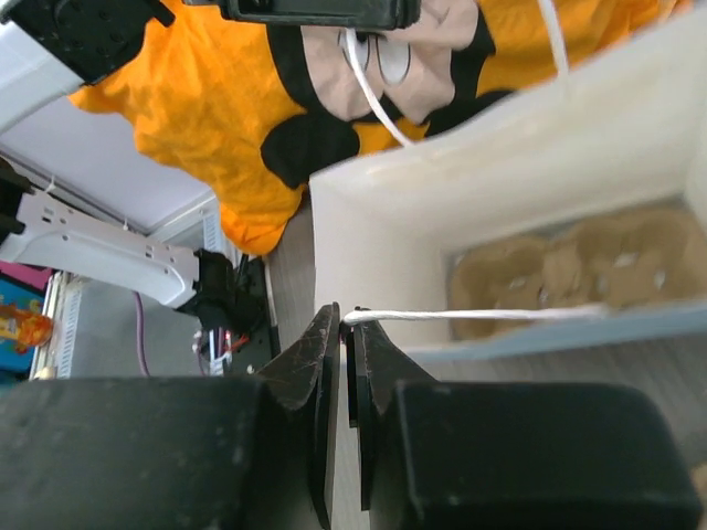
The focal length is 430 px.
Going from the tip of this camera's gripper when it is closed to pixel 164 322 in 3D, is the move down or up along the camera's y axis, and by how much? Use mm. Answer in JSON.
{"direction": "down", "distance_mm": 85}

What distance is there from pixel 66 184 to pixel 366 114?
0.567 m

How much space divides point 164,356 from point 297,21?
0.667 meters

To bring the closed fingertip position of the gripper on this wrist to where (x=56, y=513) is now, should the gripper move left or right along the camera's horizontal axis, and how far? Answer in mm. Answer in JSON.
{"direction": "left", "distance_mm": 17}

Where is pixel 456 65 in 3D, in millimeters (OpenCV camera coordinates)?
(123, -240, 519)

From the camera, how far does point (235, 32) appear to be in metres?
0.486

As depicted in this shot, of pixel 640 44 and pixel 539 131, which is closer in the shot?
pixel 640 44

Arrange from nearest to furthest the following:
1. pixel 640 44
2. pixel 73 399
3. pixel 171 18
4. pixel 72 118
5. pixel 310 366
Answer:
pixel 73 399, pixel 310 366, pixel 640 44, pixel 171 18, pixel 72 118

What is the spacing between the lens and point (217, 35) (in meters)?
0.489

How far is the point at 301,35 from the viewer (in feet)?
1.616

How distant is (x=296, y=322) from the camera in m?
0.630

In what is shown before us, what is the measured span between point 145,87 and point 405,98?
315 mm

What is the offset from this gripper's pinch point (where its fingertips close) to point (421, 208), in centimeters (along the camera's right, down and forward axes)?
(4.8, -5.7, 14.7)

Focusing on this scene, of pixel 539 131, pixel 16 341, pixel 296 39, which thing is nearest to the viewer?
pixel 539 131

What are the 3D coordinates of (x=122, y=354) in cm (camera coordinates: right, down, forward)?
(-41.8, 16.2, 76.9)

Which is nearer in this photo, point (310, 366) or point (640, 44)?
point (310, 366)

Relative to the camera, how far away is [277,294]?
66.9cm

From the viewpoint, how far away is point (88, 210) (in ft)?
2.597

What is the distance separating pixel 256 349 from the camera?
0.630 m

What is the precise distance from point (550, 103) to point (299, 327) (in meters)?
0.473

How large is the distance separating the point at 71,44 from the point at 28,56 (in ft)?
0.097

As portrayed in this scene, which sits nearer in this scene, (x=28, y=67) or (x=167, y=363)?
(x=28, y=67)

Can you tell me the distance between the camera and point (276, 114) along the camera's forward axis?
53.5cm

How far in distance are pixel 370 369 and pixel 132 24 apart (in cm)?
28.1

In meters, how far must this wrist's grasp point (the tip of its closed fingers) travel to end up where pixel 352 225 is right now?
0.129

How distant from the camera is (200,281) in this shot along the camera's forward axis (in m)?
0.543

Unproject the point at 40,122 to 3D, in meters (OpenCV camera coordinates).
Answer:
(-0.491, -0.222, 0.667)
